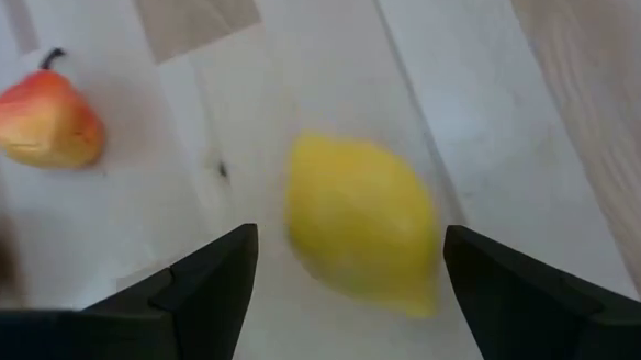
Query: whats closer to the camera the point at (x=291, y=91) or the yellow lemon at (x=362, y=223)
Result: That's the yellow lemon at (x=362, y=223).
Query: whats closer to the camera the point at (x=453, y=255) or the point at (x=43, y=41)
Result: That's the point at (x=453, y=255).
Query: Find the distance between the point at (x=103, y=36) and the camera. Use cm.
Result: It's about 14.3 centimeters away.
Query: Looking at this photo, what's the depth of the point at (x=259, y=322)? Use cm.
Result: Looks like 13.1 centimeters.
